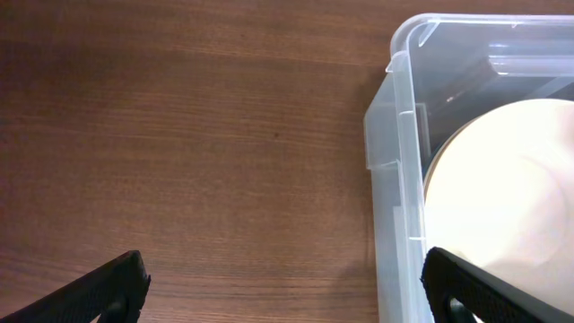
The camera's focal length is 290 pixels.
Input: Camera distance of pixel column 317, row 81, in m? A rough figure will do.
Output: 0.34 m
Input: Need to know the nearer one: pixel column 433, row 282 or pixel column 448, row 145.
Output: pixel column 433, row 282
Input: Along the viewing direction, how far away is pixel column 175, row 197, in m? A rough figure will do.
Output: 0.31 m
Input: Between pixel column 433, row 282 and pixel column 175, row 197, what's the distance, in m? A rough figure will do.
Output: 0.28 m
